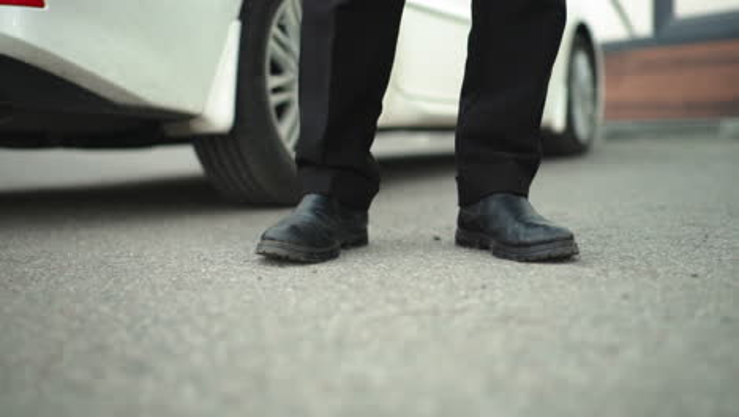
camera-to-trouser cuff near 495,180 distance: 251 centimeters
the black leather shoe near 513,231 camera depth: 242 centimeters
